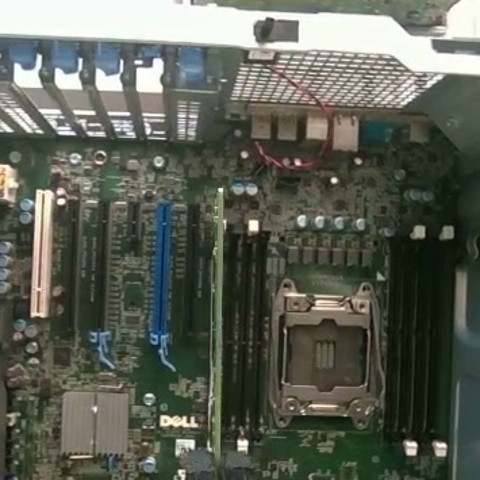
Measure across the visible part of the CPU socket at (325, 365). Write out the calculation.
True size: about 8.4 cm
Endpoints: (323, 416), (329, 294)
Size in pixels = sqrt((329 - 323)^2 + (416 - 294)^2) = 122 px
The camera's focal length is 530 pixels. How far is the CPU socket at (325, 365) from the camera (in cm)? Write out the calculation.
Distance = focal length * true size / size in pixels = 530 * 8.4 / 122 = 36.5 cm
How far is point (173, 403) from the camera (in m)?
0.37
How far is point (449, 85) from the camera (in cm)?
28.8
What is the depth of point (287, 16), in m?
0.23
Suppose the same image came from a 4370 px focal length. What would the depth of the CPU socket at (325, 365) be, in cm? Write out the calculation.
Distance = focal length * true size / size in pixels = 4370 * 8.4 / 122 = 300.9 cm
